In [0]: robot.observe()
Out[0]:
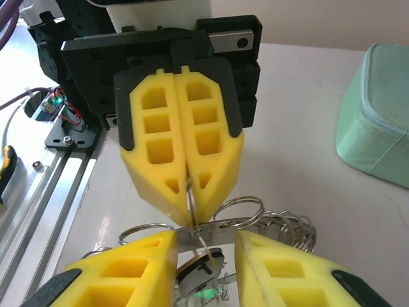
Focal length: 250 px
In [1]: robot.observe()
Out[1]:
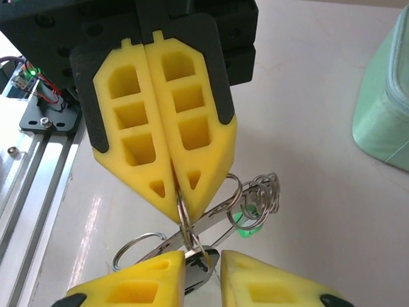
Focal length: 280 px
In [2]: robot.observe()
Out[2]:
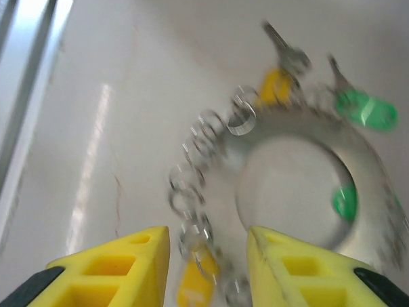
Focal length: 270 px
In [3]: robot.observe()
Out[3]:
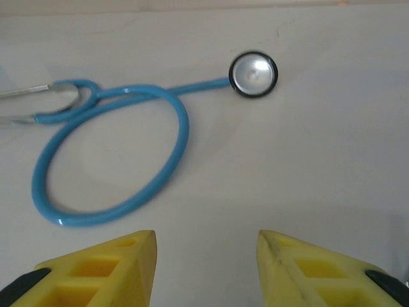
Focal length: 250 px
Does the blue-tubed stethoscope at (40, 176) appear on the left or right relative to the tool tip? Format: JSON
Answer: {"answer": "left"}
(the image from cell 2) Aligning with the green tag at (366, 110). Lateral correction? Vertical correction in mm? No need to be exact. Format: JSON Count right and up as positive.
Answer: {"right_mm": 123, "up_mm": 4}
